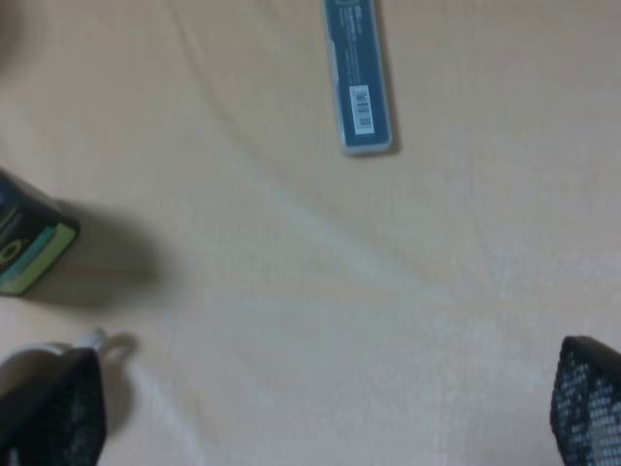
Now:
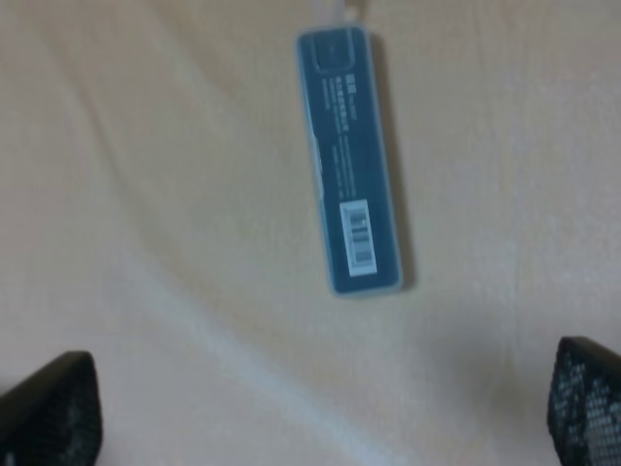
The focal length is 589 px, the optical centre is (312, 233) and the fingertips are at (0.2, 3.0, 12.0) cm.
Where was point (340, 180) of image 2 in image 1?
[350, 71]
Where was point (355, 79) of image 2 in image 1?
[361, 8]
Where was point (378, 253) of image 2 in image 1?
[375, 120]
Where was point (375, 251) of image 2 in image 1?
[373, 119]
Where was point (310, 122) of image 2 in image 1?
[329, 34]
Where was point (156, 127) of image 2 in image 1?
[225, 40]
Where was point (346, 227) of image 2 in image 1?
[354, 102]
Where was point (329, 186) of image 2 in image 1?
[342, 75]
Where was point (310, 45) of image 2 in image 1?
out of view
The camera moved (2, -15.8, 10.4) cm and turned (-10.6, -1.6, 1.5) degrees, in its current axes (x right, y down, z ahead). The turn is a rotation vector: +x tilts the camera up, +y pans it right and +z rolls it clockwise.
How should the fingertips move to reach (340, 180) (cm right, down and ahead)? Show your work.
In image 1: (350, 71)
Lens distortion: small
Without the rotation = (350, 71) rotated by (10.6, 1.6, -1.5) degrees = (364, -56)
Parallax in y = -56 - 180 = -236 px
Pixels from centre = -56 - 233 = -289 px
Depth = (focal length * move down - pixels from centre * move ahead) / parallax = (589 * (-15.8) - (-289) * 10.4) / (-236) = (-9306.2 - (-3005.6)) / (-236) = -6300.6 / (-236) = 26.7 cm
Right of the camera = (x - centre x) * depth / focal length = (340 - 312) * 26.7 / 589 = 1.3 cm
Down from the camera = (y - centre y) * depth / focal length = (180 - 233) * 26.7 / 589 = -2.4 cm
From the fingertips = (right, down, depth) - fingertips = (1.3, -2.4, 26.7) - (0.2, 3.0, 12.0) = (1.1, -5.4, 14.7) cm
Between the fingers? no
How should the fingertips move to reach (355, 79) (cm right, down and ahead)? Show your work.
In image 1: (361, 8)
Lens distortion: small
Without the rotation = (361, 8) rotated by (10.6, 1.6, -1.5) degrees = (375, -131)
Parallax in y = -131 - 79 = -210 px
Pixels from centre = -131 - 233 = -364 px
Depth = (focal length * move down - pixels from centre * move ahead) / parallax = (589 * (-15.8) - (-364) * 10.4) / (-210) = (-9306.2 - (-3785.6)) / (-210) = -5520.6 / (-210) = 26.3 cm
Right of the camera = (x - centre x) * depth / focal length = (355 - 312) * 26.3 / 589 = 1.9 cm
Down from the camera = (y - centre y) * depth / focal length = (79 - 233) * 26.3 / 589 = -6.9 cm
From the fingertips = (right, down, depth) - fingertips = (1.9, -6.9, 26.3) - (0.2, 3.0, 12.0) = (1.7, -9.9, 14.3) cm
Between the fingers? no
